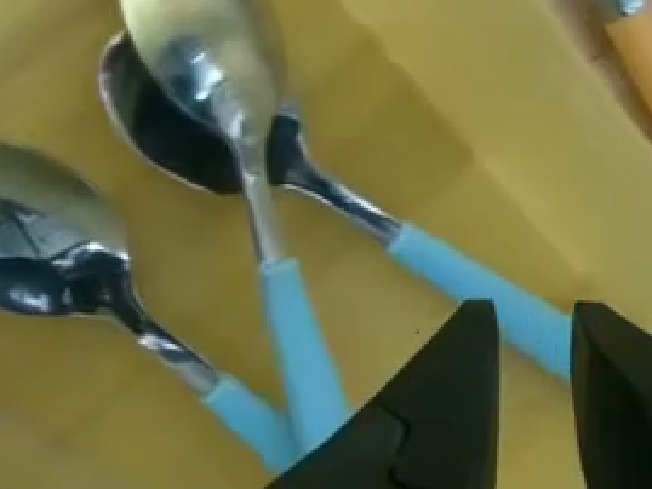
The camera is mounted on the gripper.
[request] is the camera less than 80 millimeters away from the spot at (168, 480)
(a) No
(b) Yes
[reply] (a)
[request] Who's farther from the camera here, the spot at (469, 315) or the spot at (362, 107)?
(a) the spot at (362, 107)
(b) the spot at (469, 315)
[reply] (a)
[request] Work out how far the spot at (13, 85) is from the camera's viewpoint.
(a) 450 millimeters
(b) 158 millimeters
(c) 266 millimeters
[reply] (b)
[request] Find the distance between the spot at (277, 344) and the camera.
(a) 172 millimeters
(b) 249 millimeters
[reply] (a)
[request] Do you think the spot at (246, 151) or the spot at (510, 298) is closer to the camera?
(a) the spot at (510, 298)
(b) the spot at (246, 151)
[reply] (b)
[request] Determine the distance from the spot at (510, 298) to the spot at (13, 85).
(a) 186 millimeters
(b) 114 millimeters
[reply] (b)
